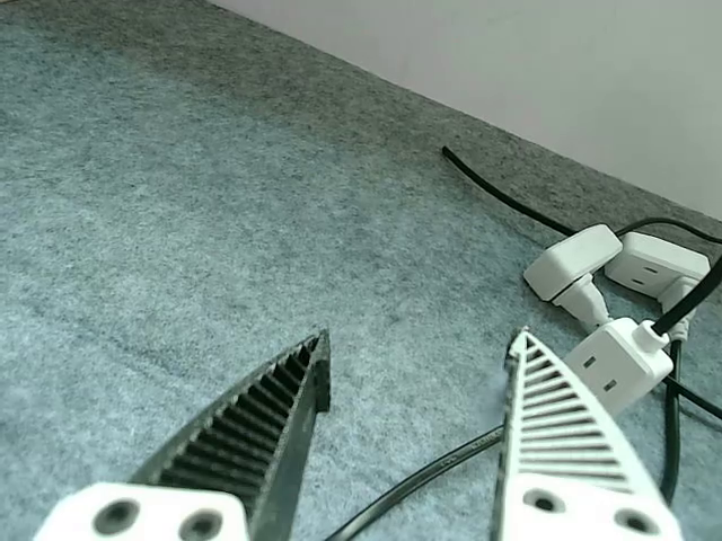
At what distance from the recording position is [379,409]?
21.7 cm

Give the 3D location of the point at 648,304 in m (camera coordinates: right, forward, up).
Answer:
(0.171, 0.306, -0.020)

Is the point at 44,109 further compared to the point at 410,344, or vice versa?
the point at 44,109

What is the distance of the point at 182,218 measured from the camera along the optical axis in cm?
26.1

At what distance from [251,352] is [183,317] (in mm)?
34

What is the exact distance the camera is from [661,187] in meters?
0.392

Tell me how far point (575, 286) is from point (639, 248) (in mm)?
58

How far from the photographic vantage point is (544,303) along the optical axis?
0.287 meters

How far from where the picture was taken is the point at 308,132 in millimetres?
340

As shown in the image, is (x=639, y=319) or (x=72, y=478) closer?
(x=72, y=478)

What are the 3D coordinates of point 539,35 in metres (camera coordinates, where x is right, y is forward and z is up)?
(0.122, 0.352, 0.163)

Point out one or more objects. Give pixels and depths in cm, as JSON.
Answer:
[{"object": "white socket block", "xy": [615, 355], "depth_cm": 20.8}]

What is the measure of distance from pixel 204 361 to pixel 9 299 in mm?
83

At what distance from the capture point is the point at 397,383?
228mm

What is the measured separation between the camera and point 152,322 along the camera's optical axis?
0.218 meters

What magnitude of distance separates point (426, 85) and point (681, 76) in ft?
0.573

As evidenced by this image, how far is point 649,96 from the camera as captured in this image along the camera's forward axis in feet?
1.161

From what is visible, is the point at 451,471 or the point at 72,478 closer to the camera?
the point at 72,478
